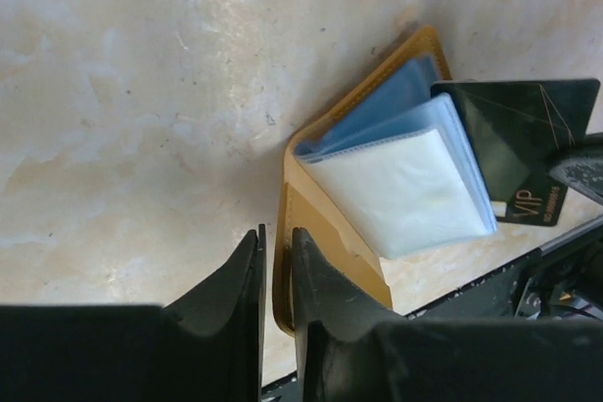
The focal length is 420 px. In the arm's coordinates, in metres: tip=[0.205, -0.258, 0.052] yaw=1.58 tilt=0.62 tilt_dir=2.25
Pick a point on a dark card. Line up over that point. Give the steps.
Dark card: at (526, 116)
Where the gripper would land: (232, 189)
Offset right in the picture ≈ 0.094 m
Offset up in the picture ≈ 0.035 m
Picture right, in the arm's axes = (cos(yaw), sin(yaw)) = (cos(1.58), sin(1.58)) = (-0.009, 1.000)
Picture up, in the arm's axes = (-sin(yaw), cos(yaw)) = (-1.000, -0.009)
Move = offset right × picture right + offset up × picture up = 0.094 × (-0.009, 1.000) + 0.035 × (-1.000, -0.009) = (-0.036, 0.094) m
Target = tip + move = (0.205, -0.258) + (-0.036, 0.094) = (0.169, -0.164) m
Length of the move = √((-0.036)² + 0.094²) = 0.101 m
Already lined up (within 0.02 m)? 0.101 ≥ 0.02, so no
